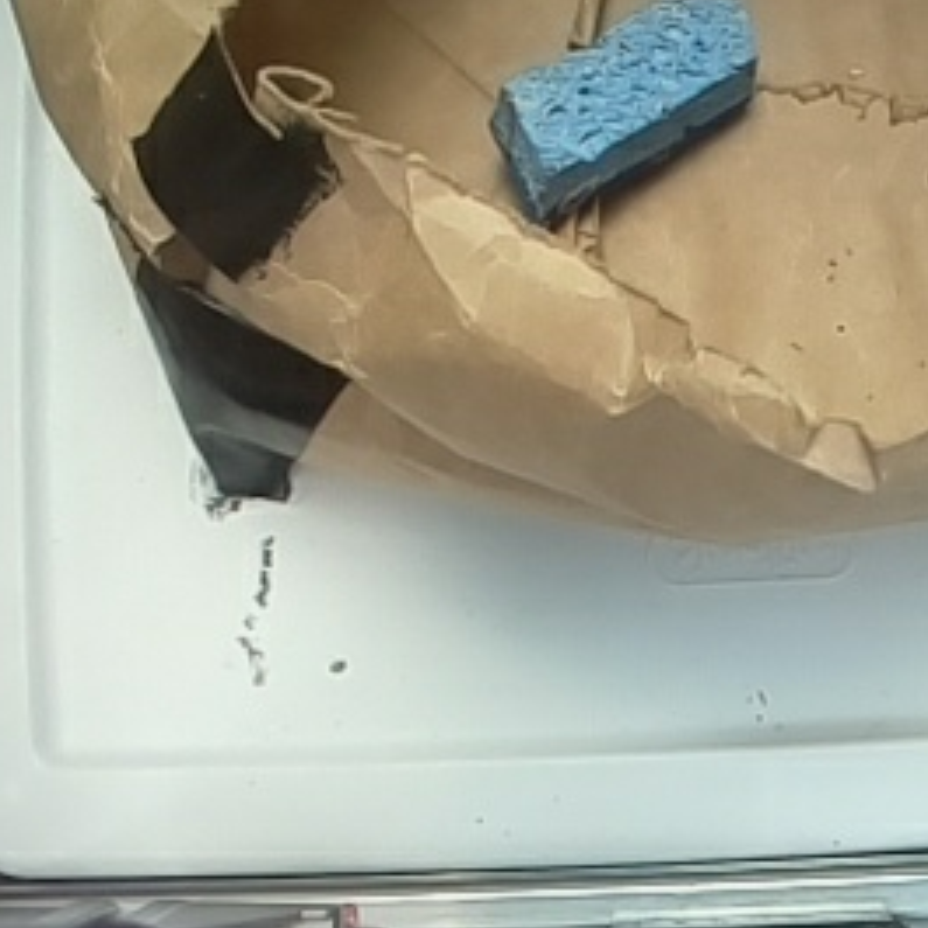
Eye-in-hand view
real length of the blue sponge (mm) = 66
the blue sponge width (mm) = 29
